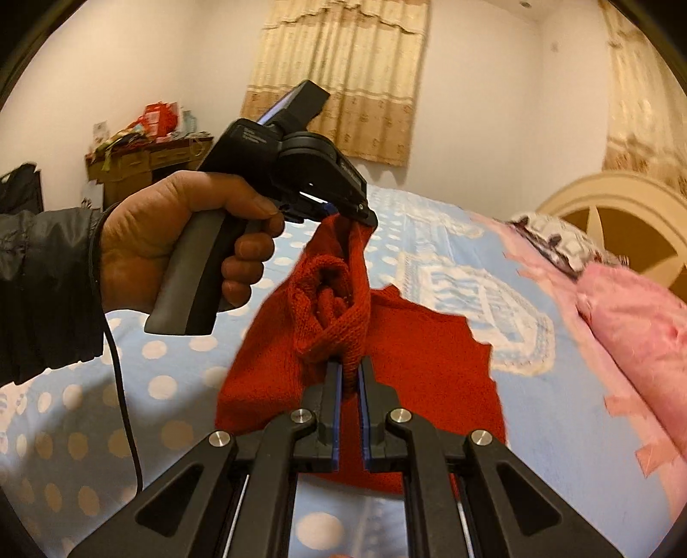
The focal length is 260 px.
<question>please estimate depth for the spot at pixel (x=133, y=259)</question>
<answer>109 millimeters</answer>
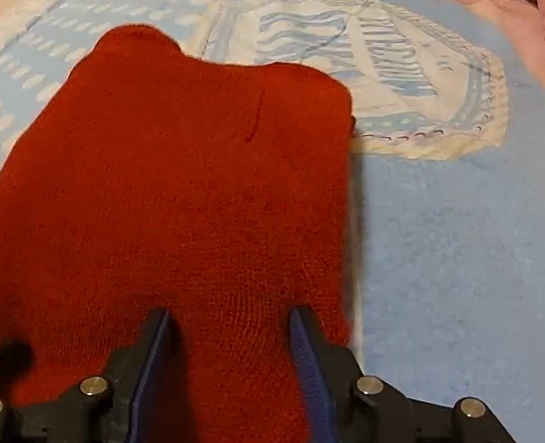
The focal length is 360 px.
<question>please estimate depth for the spot at pixel (x=340, y=305)</question>
<answer>129 millimeters</answer>
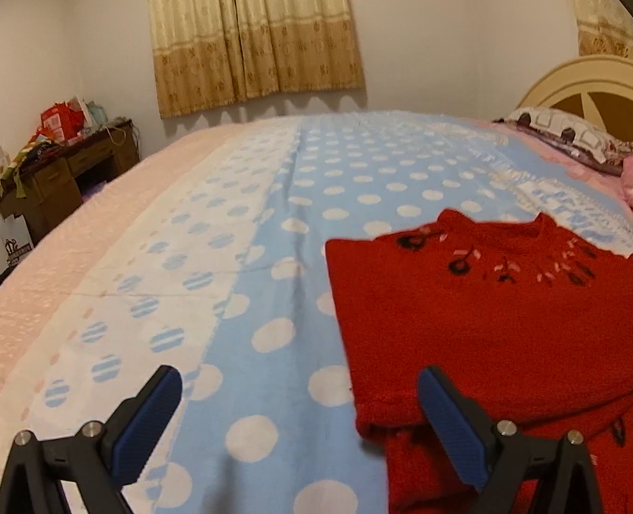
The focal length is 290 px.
<question>please estimate depth for the spot at pixel (x=68, y=337)</question>
<answer>189 millimeters</answer>
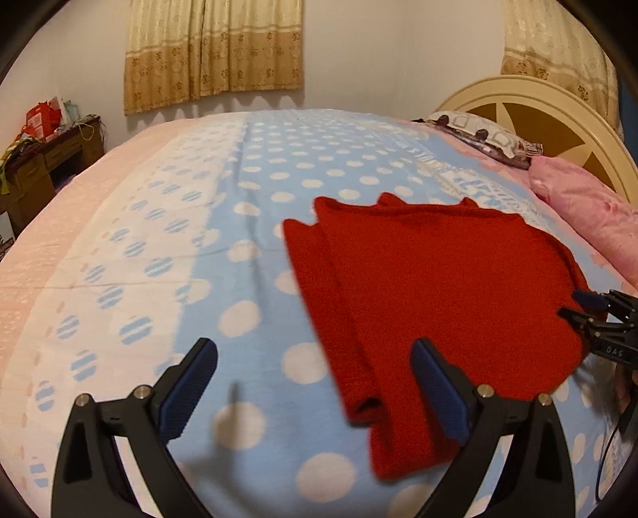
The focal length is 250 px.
<question>please estimate depth for the spot at pixel (x=312, y=216)</question>
<answer>268 millimeters</answer>
